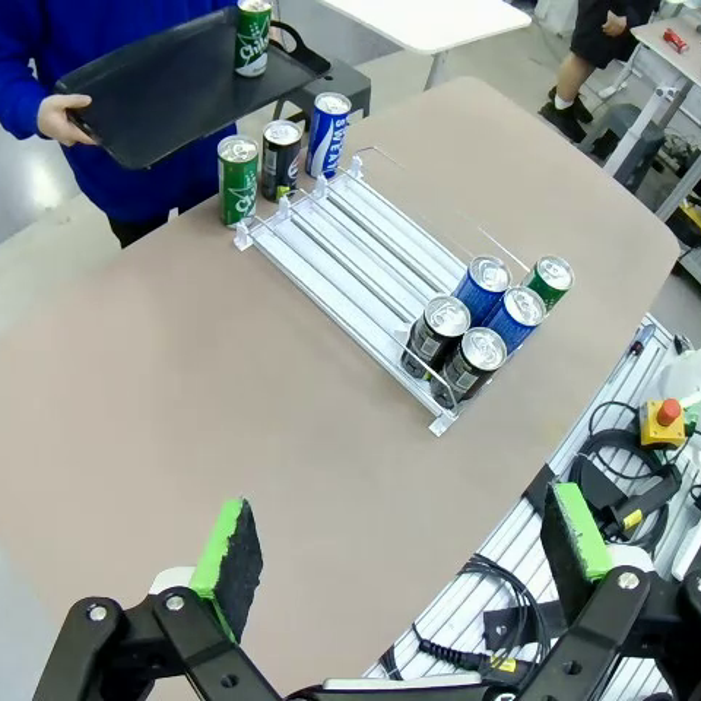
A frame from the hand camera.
Q1. Would you mind estimating how wide the green can at 238,149 is, in mm? Answer in a sentence.
A1. It measures about 48 millimetres.

Q2. I'd like the distance from the camera to the rack at 362,256. [mm] Answer in a sentence.
A2. I'd estimate 733 millimetres.

Q3. Let me know the depth of the tray at 164,91. [mm] Tell me briefly.
A3. Around 701 millimetres.

Q4. How far apart, point to point, are the tray at 164,91 and the green can at 238,149, in mm? Tell me briefly.
A4. About 225 millimetres apart.

